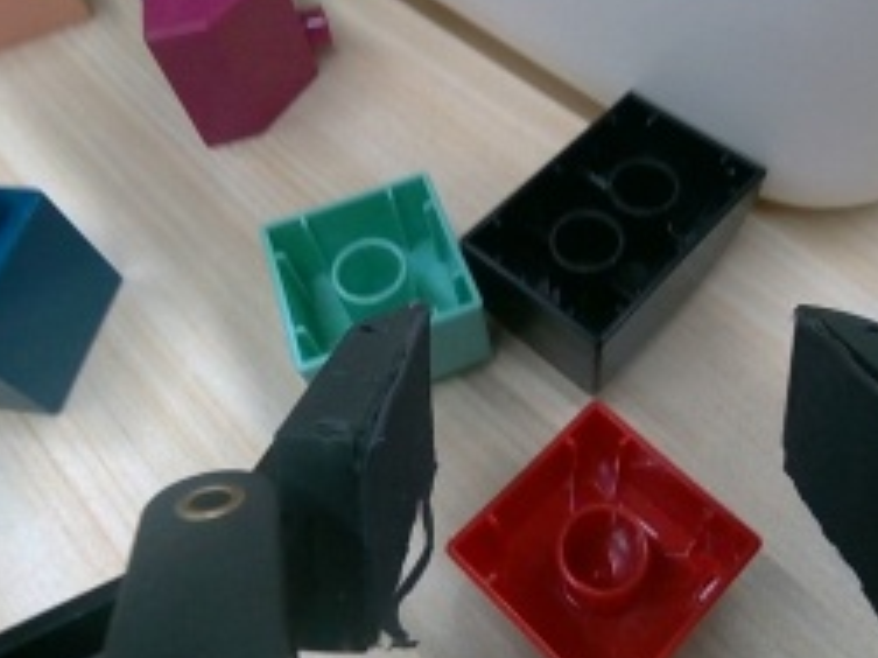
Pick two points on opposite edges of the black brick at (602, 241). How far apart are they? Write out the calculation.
True size ≈ 5.0 cm
Opposite edges: (514, 330), (704, 140)
Size in pixels = sqrt((704 - 514)^2 + (330 - 140)^2) = 269 px
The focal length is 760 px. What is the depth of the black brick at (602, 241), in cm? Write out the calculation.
Distance = focal length * true size / size in pixels = 760 * 5.0 / 269 = 14.1 cm
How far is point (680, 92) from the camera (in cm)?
14.1
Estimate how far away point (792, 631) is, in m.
0.120
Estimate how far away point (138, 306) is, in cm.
15.5
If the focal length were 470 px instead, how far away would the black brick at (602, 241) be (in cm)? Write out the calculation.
Distance = focal length * true size / size in pixels = 470 * 5.0 / 269 = 8.7 cm
